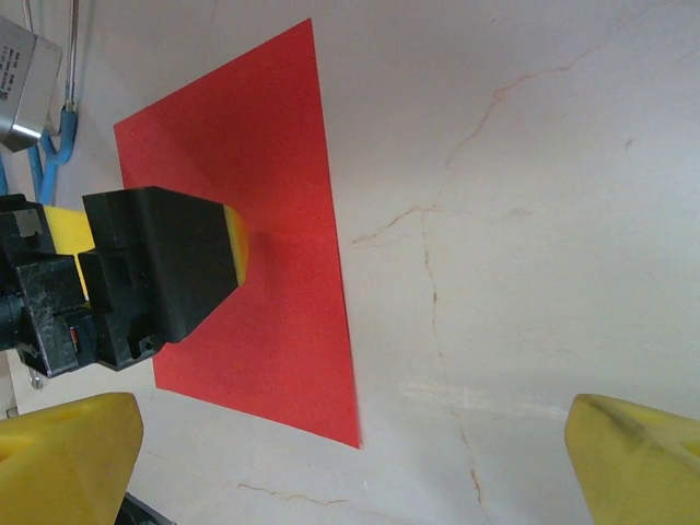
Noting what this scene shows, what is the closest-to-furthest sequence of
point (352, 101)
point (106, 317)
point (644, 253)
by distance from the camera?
point (644, 253) < point (106, 317) < point (352, 101)

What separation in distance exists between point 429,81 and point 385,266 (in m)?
0.07

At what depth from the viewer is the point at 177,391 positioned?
0.31 meters

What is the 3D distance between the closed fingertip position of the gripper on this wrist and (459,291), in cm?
8.2

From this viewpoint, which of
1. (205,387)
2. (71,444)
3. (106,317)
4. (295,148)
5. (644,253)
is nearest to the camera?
(71,444)

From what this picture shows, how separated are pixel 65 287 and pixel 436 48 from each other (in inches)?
6.23

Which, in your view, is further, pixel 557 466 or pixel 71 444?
pixel 557 466

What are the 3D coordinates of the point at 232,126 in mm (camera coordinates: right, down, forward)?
(-61, -72, 228)

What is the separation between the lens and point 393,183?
172 mm

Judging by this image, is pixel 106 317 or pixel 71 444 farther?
pixel 106 317

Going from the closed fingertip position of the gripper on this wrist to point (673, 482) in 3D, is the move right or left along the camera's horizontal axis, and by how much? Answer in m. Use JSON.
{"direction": "right", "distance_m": 0.048}

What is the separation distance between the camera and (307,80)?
0.628 ft

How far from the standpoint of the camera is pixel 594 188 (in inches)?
5.10

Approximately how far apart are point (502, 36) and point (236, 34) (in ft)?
0.45

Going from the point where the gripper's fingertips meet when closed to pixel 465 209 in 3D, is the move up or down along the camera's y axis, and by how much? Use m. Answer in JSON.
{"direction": "up", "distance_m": 0.053}

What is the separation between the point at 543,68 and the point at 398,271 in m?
0.09

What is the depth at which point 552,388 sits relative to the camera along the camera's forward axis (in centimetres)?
14.6

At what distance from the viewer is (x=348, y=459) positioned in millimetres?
211

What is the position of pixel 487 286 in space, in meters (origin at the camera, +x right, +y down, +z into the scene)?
(0.050, 0.008, 0.155)

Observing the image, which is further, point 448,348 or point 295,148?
point 295,148

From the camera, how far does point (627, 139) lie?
0.12 metres

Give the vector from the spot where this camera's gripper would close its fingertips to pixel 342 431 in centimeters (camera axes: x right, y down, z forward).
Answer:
(-0.4, 4.9, 11.6)

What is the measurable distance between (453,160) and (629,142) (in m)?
0.05

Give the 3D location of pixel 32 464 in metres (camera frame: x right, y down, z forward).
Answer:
(-0.048, 0.031, 0.065)

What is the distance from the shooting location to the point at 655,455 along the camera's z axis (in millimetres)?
68

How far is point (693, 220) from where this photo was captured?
11.6 centimetres
